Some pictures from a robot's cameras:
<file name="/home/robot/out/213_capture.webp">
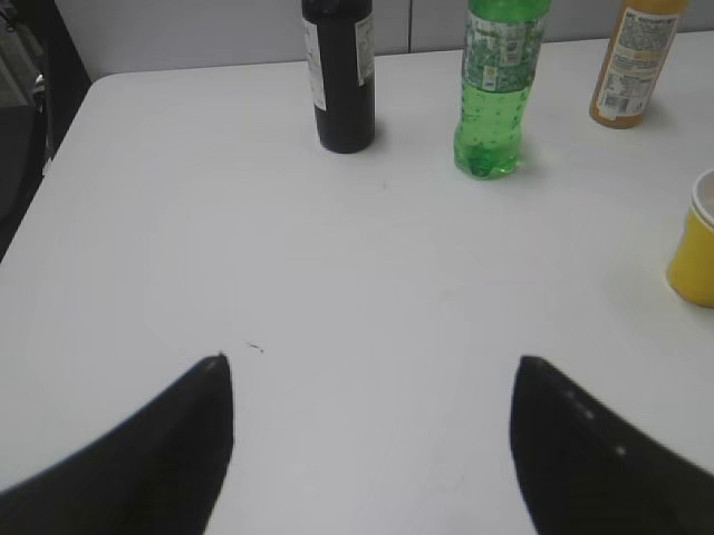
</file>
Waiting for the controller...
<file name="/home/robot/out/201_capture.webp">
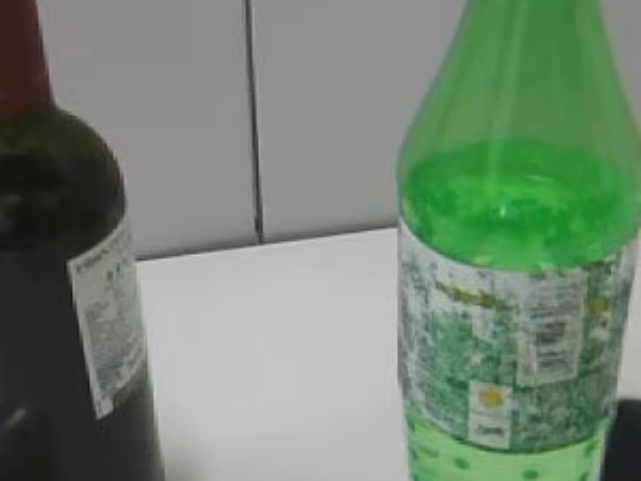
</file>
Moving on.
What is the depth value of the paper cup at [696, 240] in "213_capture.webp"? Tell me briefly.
35.8 cm.
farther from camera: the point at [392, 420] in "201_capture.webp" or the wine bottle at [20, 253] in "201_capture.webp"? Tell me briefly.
The point at [392, 420] in "201_capture.webp" is the farther one.
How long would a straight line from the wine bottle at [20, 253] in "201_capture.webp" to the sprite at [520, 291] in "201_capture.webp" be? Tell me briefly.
Straight line: 12.6 cm.
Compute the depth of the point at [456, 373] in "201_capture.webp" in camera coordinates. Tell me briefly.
That's 25.6 cm.
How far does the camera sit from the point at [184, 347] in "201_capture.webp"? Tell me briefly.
About 43.5 cm.
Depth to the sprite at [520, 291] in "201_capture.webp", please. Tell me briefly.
I'd say 23.7 cm.
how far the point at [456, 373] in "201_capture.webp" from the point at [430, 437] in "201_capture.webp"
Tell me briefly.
Somewhere around 2.6 cm.
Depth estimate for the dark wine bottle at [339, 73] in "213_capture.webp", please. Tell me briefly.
Estimated at 46.5 cm.
